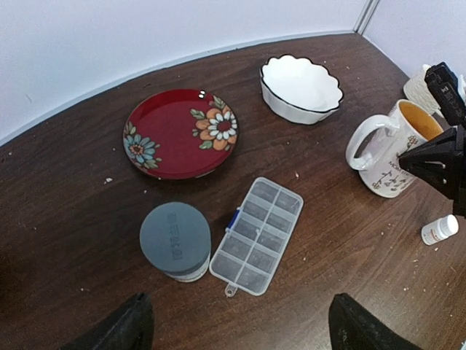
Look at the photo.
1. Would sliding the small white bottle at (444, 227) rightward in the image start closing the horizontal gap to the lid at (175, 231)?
No
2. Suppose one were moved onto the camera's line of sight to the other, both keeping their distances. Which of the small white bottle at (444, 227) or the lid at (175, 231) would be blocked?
The small white bottle
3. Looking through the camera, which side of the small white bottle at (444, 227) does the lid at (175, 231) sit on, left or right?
Left
